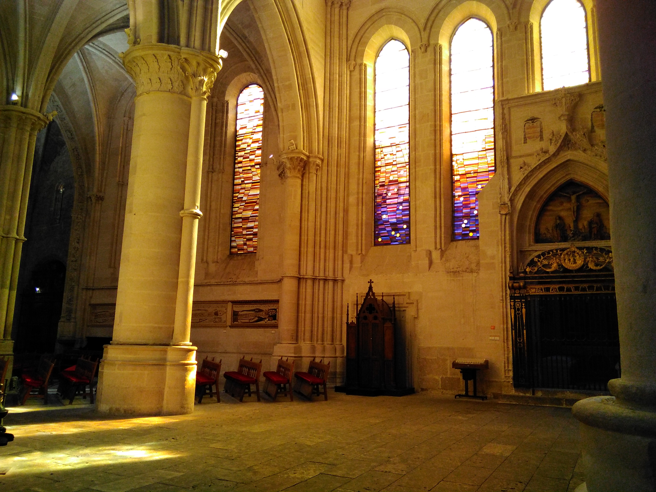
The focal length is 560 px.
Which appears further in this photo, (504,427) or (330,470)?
(504,427)

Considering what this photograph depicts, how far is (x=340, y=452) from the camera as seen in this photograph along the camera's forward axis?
5867 millimetres

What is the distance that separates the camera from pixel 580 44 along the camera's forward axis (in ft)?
44.0

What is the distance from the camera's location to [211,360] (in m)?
15.3

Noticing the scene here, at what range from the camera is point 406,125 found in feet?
50.0

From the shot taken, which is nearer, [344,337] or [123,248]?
[123,248]

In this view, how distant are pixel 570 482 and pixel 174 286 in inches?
257

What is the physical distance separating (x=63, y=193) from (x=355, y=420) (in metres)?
17.9

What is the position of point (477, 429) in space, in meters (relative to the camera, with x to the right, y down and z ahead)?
(2.04, 2.51, 7.66)

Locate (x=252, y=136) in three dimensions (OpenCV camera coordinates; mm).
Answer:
(-2369, -3432, 17578)

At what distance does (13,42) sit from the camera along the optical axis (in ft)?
42.1

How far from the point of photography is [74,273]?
19.8m

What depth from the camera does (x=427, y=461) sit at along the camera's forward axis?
546 centimetres

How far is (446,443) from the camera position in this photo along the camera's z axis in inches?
256

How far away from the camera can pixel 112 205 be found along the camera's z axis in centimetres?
1984

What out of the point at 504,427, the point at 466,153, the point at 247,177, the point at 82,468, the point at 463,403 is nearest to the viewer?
the point at 82,468

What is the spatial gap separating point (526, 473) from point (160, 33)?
337 inches

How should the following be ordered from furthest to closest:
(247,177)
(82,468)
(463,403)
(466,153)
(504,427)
(247,177) → (466,153) → (463,403) → (504,427) → (82,468)

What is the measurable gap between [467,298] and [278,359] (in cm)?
487

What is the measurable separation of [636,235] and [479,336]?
32.9 ft

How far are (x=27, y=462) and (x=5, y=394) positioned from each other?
5388 millimetres

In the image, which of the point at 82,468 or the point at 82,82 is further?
the point at 82,82

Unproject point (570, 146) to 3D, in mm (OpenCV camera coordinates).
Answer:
(5249, -2166, 12164)
